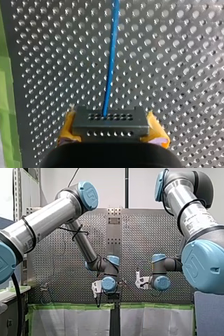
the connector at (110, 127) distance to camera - 11.4 cm
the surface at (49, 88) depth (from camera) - 37.1 cm
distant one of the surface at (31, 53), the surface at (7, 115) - the surface at (7, 115)
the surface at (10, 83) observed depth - 38.3 cm
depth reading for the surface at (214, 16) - 28.5 cm
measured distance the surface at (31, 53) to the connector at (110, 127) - 28.7 cm
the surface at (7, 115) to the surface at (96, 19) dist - 26.3 cm
